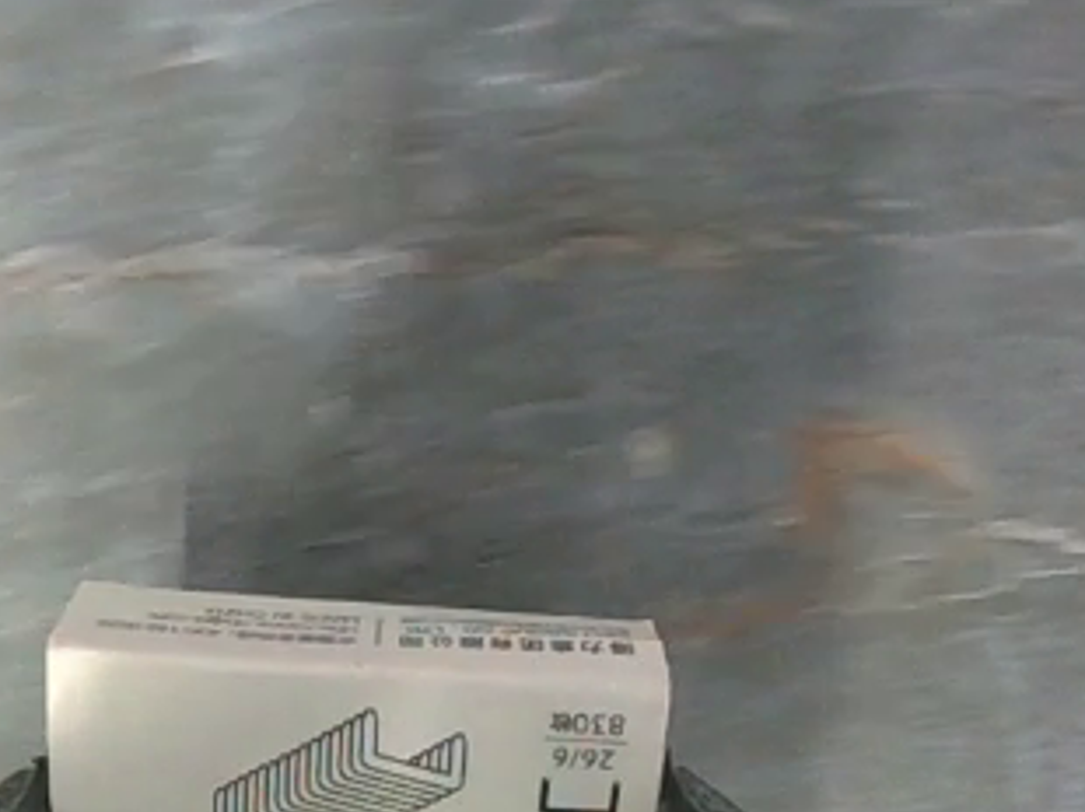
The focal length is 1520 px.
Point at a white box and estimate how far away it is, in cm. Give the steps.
Location: (351, 778)
Opposite edges: (51, 759), (656, 798)
Apparent span = √((656 - 51)² + (798 - 759)²) = 606 px
Real span ≈ 5.4 cm
Distance from the camera = focal length × real span / apparent span = 1520 × 5.4 / 606 = 13.5 cm
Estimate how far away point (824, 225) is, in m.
0.145
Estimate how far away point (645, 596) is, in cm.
16.1
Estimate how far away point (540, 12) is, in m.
0.138
